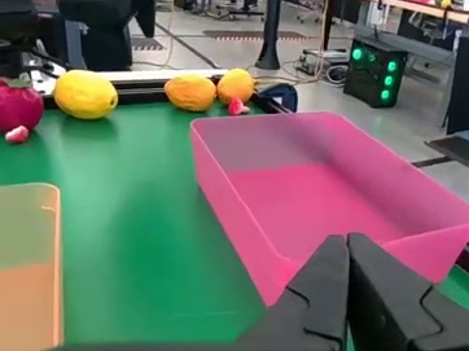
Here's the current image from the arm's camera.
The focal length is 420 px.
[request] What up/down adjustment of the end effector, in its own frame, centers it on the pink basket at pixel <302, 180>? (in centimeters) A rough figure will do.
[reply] 11 down
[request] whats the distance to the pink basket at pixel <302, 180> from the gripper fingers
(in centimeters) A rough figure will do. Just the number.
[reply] 39
